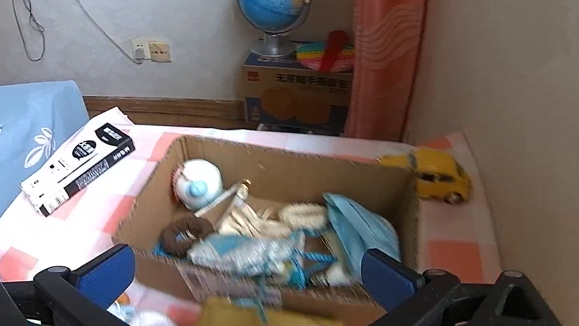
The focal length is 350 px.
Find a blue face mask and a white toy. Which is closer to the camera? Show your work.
Blue face mask: at (362, 230), depth ~ 25.4 cm
White toy: at (196, 181), depth ~ 31.7 cm
Comparison: 25.4 < 31.7
Closer: blue face mask
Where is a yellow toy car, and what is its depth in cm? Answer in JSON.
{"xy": [441, 177], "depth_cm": 32.9}
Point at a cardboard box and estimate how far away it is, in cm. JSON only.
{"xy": [289, 94], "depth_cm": 102.9}
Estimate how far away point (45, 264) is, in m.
0.320
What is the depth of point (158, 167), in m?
0.310
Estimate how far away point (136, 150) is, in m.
0.447
